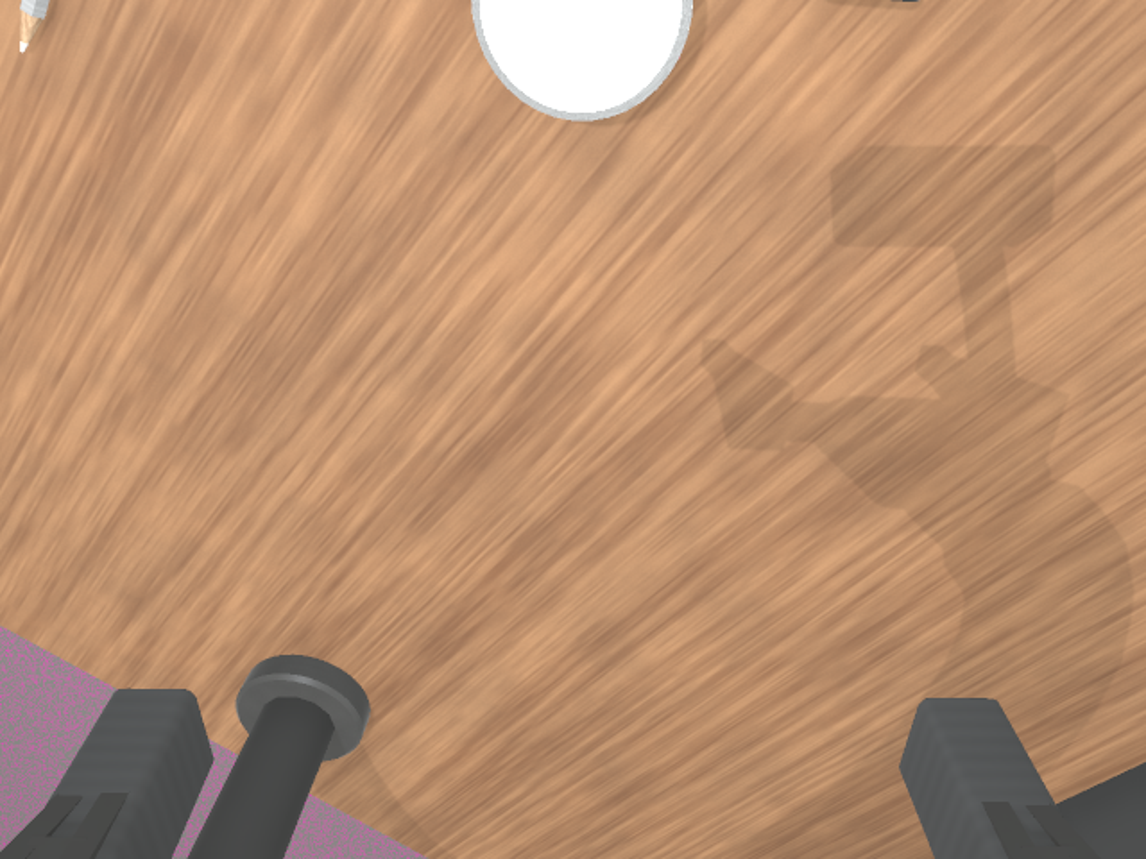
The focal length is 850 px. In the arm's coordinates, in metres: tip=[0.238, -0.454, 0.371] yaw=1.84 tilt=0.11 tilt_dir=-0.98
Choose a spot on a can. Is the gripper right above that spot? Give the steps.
Can: at (582, 51)
Spot straight below the gripper: (645, 104)
Offset right in the image ≈ -0.025 m
Offset up in the image ≈ 0.025 m
Image right, in the arm's axes = (cos(yaw), sin(yaw)) = (cos(1.84), sin(1.84)) = (-0.266, 0.964)
Image up, in the arm's axes = (-sin(yaw), cos(yaw)) = (-0.964, -0.266)
Move = offset right × image right + offset up × image up = -0.025 × (-0.266, 0.964) + 0.025 × (-0.964, -0.266) = (-0.017, -0.031) m
Goal = tip + move = (0.238, -0.454) + (-0.017, -0.031) = (0.221, -0.485) m
Distance to move = √((-0.017)² + (-0.031)²) = 0.035 m
Lined up (within 0.02 m)? 0.035 ≥ 0.02, so no
